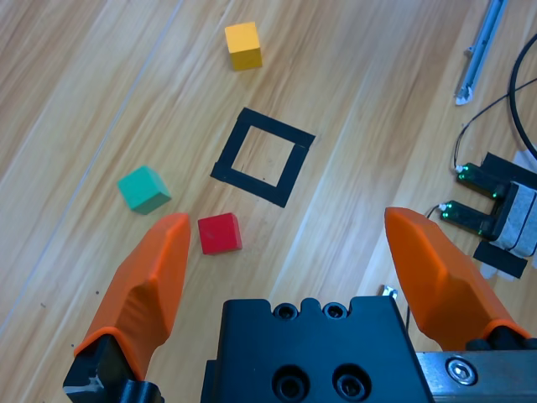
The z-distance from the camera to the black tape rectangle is 423 mm.
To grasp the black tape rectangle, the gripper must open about 101 mm.
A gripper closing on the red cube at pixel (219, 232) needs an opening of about 45 mm.
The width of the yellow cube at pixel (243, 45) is 39 mm.
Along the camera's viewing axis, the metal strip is 422 mm out.
